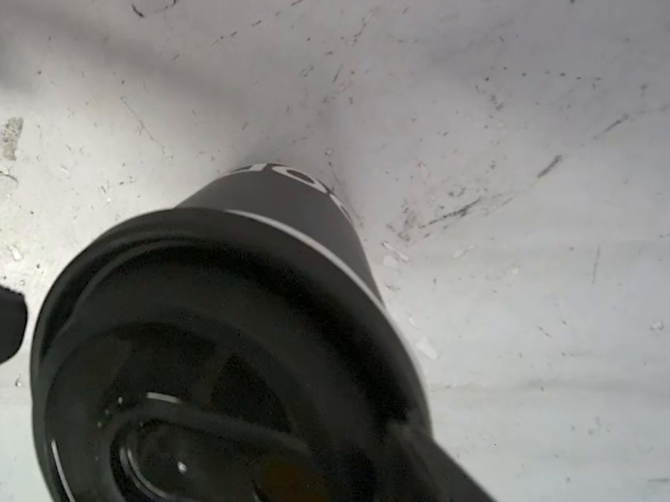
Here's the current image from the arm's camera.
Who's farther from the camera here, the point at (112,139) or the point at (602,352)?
The point at (602,352).
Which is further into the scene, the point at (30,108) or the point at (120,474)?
The point at (30,108).
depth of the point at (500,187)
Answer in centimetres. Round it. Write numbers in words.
Twenty-five centimetres.
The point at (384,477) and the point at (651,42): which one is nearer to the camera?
The point at (384,477).
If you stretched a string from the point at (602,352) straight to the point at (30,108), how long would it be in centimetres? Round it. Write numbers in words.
Twenty-four centimetres.
